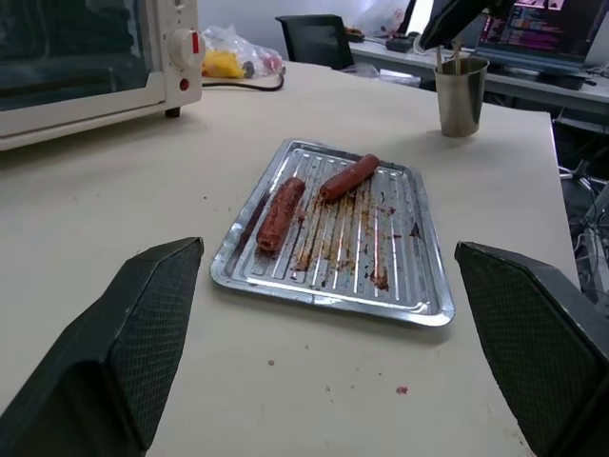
Is the cup at (460,90) too broad to fit between fingers with a 2 centimetres opening? Answer: yes
When the cup at (460,90) is moved to the sausage at (276,224), does it go right or left in the photo? Answer: left
From the camera's point of view, does the sausage at (276,224) need to move closer or farther to get to the cup at (460,90)? Answer: farther
Picture-wise, does getting the sausage at (276,224) to the cup at (460,90) require moving it down or up? Answer: up
